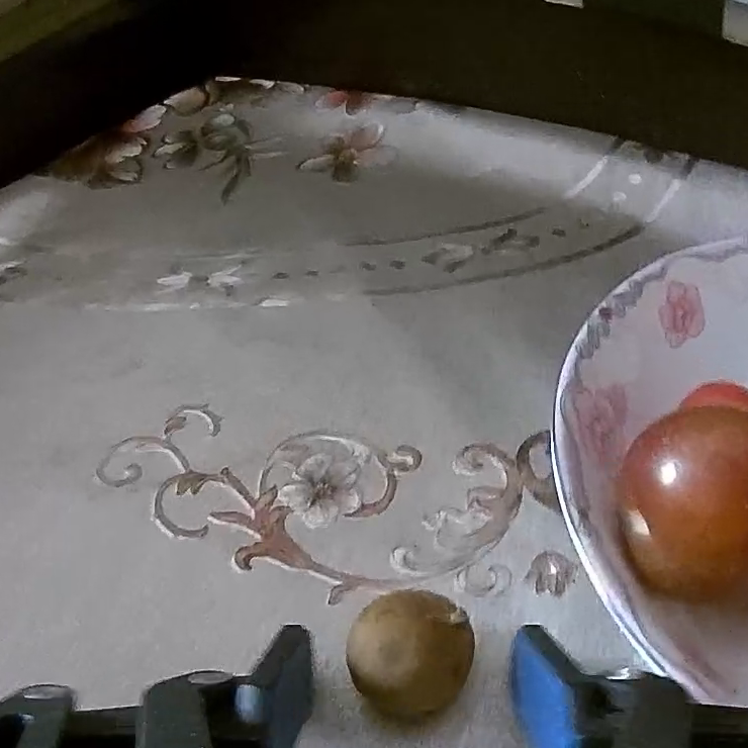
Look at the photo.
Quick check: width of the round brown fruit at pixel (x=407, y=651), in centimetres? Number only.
3
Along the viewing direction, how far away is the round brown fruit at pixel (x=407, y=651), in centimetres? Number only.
15
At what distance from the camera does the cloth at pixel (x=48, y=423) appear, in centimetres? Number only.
22
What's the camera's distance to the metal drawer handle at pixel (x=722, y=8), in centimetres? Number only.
21
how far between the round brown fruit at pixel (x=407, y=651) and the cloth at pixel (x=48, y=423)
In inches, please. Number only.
6
